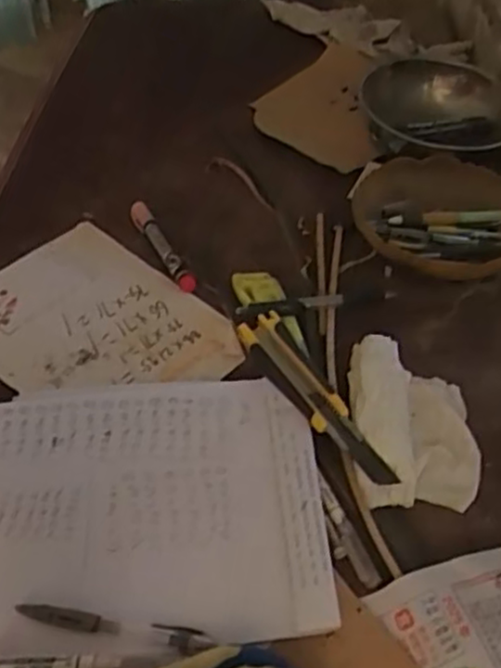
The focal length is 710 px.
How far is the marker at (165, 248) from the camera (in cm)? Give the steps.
Edges: (133, 203), (192, 293)
Actual size across the line of sight ≈ 10.8 cm
Apparent size = √((192 − 133)² + (293 − 203)²) = 108 px
Depth = focal length × actual size / apparent size = 710 × 10.8 / 108 = 71.0 cm
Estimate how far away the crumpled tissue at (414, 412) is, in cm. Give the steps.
Edges: (387, 336), (407, 508)
Actual size across the line of sight ≈ 13.5 cm
Apparent size = √((407 − 387)² + (508 − 336)²) = 173 px
Depth = focal length × actual size / apparent size = 710 × 13.5 / 173 = 55.4 cm
